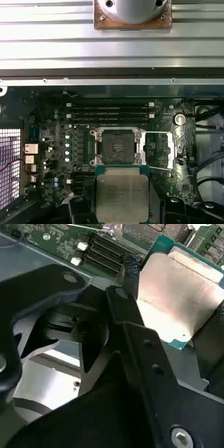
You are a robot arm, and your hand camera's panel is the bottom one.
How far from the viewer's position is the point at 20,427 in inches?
2.61

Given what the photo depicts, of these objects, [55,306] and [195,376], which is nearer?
[55,306]

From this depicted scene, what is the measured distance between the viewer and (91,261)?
33.6 centimetres

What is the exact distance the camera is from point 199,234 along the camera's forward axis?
301 mm

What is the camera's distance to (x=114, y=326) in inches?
3.67

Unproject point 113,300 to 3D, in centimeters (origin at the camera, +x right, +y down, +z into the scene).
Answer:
(0.1, -1.3, 10.6)

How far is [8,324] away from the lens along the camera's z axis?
0.077 m

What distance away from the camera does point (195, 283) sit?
141 millimetres

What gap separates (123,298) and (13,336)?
0.156 ft

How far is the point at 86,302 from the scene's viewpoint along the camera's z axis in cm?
10.7

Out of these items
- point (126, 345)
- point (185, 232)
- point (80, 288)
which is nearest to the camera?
point (126, 345)

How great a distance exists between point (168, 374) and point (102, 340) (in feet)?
0.114

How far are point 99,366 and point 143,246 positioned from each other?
0.249 metres

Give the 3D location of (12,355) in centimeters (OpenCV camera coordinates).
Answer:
(-2.2, 0.4, 6.9)

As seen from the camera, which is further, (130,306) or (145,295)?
(145,295)

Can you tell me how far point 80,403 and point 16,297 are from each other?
0.123 ft

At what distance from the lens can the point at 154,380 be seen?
0.240 feet

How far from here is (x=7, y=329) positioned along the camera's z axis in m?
0.075

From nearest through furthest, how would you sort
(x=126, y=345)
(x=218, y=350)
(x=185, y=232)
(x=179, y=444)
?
1. (x=179, y=444)
2. (x=126, y=345)
3. (x=218, y=350)
4. (x=185, y=232)

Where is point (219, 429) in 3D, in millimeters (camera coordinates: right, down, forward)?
(28, 25, 76)

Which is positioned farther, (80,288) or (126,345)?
(80,288)

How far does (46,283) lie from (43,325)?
1.5 centimetres
